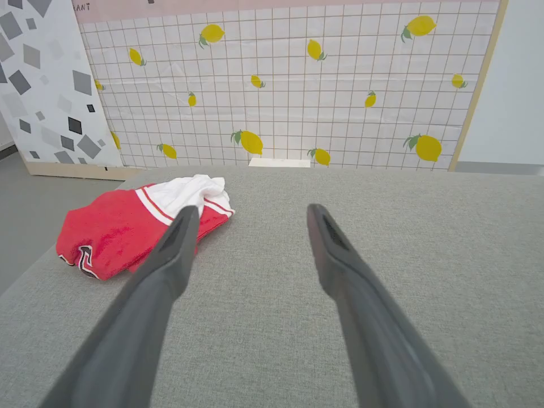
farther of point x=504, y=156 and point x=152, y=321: point x=504, y=156
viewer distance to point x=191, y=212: 10.1cm
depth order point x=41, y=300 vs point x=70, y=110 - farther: point x=70, y=110
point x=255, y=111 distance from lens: 95.2cm
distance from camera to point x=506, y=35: 90.5cm
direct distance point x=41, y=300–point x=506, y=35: 134.9cm
